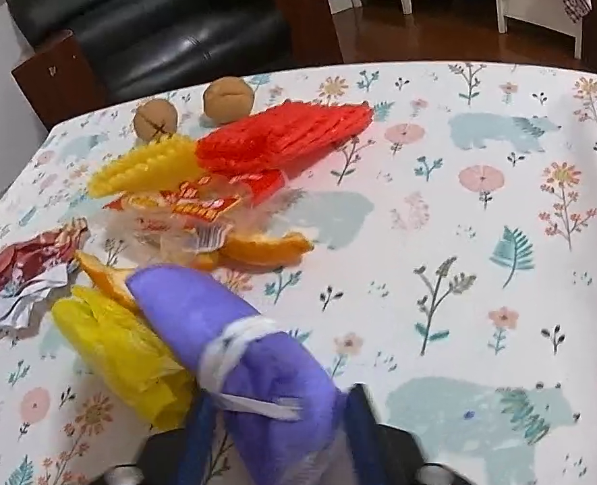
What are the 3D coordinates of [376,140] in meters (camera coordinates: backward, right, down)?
(-0.231, 0.044, -0.059)

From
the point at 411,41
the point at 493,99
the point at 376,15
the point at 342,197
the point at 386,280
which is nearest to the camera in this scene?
the point at 386,280

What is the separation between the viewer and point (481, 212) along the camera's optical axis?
0.177 meters

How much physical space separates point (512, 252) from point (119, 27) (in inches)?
56.63

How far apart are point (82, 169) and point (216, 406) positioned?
28.7 cm

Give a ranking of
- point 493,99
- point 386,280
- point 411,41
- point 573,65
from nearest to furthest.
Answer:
point 386,280 → point 493,99 → point 573,65 → point 411,41

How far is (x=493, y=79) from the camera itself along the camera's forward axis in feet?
0.773

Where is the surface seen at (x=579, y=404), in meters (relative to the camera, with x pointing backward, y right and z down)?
(-0.107, 0.095, 0.050)

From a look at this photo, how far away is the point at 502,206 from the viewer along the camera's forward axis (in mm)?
175

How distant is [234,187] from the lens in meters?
0.184

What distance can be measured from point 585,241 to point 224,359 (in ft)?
0.502

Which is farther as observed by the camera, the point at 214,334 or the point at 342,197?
the point at 342,197

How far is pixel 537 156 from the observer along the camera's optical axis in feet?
0.626

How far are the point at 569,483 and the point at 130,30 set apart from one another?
4.963ft

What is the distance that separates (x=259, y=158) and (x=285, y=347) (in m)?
0.093

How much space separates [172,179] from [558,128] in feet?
0.702

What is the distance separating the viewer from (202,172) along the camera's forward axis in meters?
0.199

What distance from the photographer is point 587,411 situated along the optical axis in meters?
0.104

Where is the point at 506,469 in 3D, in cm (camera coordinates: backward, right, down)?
(-10.3, 6.6, 6.8)

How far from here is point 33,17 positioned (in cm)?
108.6

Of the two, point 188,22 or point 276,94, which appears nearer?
point 276,94

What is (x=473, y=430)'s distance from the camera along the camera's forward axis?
115mm

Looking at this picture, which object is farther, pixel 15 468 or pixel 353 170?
pixel 353 170
